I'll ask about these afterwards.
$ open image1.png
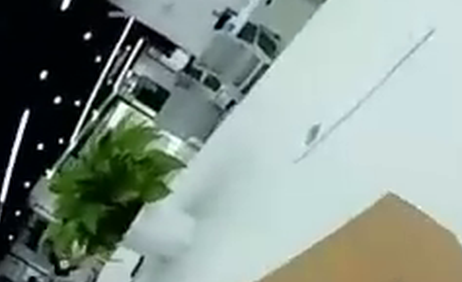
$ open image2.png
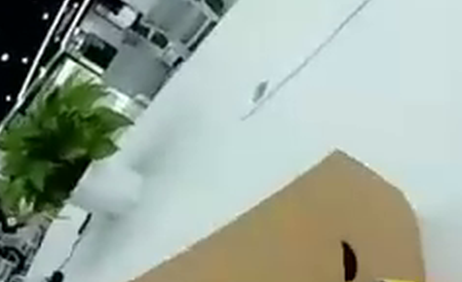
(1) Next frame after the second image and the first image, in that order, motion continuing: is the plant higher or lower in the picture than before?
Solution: Lower.
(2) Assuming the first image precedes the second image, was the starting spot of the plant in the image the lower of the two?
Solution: Yes.
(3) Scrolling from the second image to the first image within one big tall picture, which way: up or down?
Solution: Up.
